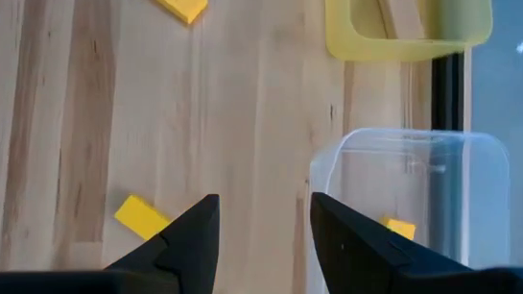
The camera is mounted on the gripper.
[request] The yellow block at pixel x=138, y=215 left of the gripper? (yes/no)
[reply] Yes.
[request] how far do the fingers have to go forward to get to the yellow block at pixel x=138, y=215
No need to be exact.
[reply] 14 cm.
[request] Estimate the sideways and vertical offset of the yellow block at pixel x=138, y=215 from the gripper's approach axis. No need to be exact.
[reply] 10 cm left, 9 cm down.
